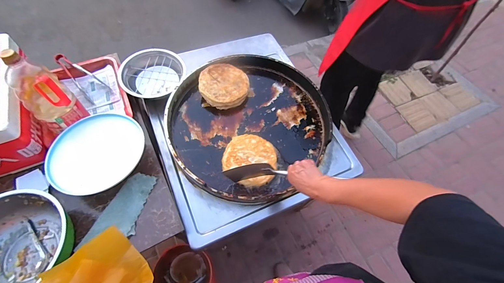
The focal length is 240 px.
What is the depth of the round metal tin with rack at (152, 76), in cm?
90.1
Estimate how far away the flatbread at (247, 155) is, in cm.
75.9
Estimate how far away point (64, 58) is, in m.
0.855
